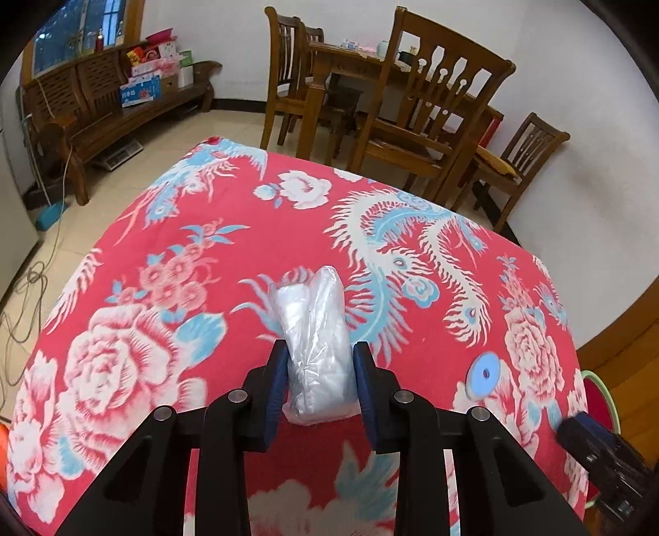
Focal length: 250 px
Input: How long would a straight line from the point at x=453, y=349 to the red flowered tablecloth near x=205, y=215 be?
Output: Around 0.235 m
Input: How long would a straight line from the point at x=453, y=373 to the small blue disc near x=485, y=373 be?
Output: Around 0.036 m
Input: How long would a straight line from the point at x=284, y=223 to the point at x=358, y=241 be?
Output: Around 0.067 m
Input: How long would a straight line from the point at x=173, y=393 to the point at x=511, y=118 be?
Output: Around 2.334 m
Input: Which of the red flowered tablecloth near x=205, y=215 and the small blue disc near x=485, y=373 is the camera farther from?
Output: The red flowered tablecloth
